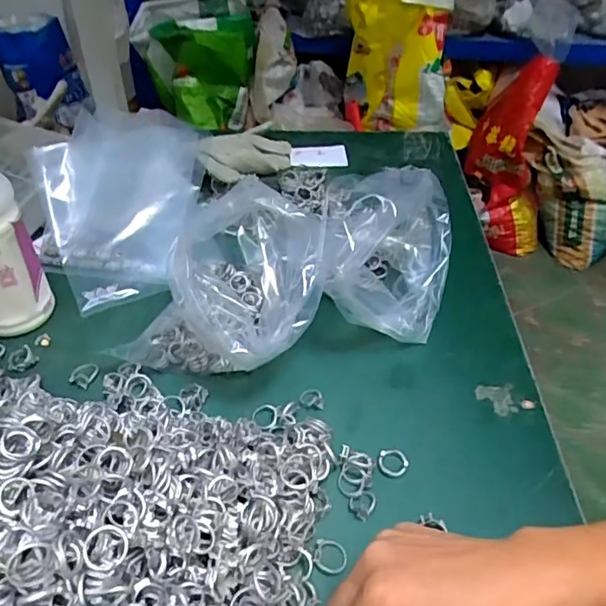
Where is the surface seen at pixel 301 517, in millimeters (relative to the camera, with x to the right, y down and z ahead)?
(-1, 135, 349)

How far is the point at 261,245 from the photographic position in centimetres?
50.5

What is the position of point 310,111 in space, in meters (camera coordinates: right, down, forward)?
(0.022, -0.577, 1.675)

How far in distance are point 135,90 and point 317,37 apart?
574 mm

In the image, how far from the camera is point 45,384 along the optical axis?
0.456 meters

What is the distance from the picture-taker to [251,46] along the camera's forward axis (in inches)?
58.50

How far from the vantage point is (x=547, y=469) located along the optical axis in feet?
1.344

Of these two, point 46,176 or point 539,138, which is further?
point 539,138

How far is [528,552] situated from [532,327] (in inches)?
55.94

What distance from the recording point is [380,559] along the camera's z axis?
0.894 ft

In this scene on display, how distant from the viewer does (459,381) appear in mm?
467

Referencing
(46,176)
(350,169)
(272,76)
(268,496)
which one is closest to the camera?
(268,496)

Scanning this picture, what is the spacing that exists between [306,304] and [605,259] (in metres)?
1.633

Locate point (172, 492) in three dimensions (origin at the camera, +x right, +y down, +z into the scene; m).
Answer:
(-0.077, 0.112, 0.328)

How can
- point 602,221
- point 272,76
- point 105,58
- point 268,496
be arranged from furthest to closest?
point 602,221 → point 272,76 → point 105,58 → point 268,496

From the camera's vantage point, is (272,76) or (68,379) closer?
(68,379)

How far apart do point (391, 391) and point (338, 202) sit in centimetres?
26.7

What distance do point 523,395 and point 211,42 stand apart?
4.307 feet

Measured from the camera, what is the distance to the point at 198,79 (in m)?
1.541

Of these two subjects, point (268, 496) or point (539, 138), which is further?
point (539, 138)

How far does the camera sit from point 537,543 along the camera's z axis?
277 mm

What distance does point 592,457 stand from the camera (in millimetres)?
1264

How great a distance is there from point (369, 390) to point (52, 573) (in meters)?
0.263
